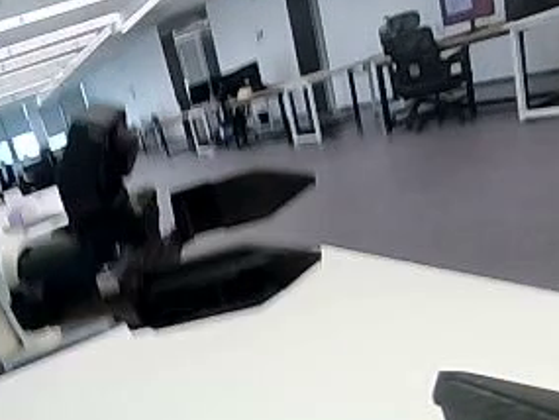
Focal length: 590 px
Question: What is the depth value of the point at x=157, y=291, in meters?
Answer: 0.246 m

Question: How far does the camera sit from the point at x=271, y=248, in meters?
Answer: 0.244 m

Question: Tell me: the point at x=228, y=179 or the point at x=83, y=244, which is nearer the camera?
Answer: The point at x=83, y=244

